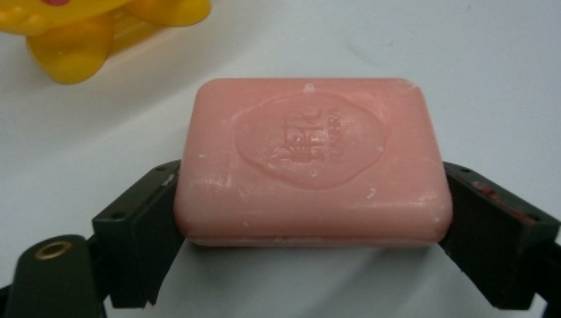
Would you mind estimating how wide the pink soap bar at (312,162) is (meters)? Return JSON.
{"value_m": 0.049}
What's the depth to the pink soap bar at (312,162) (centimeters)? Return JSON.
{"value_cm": 7.5}
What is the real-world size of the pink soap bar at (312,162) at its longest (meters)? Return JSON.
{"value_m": 0.069}
